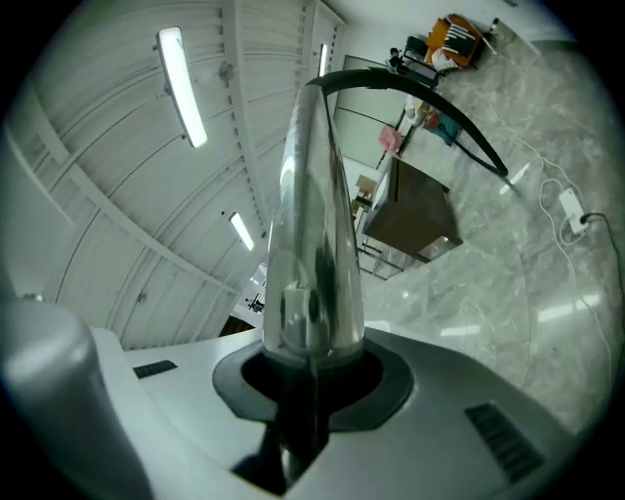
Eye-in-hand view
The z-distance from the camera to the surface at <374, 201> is 1.350 m.
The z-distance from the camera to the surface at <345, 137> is 4.412 m.
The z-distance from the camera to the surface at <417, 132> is 2.784 m.
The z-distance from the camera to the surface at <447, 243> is 1.048 m.
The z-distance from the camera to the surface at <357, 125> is 3.901 m.
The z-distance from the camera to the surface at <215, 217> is 2.152 m.
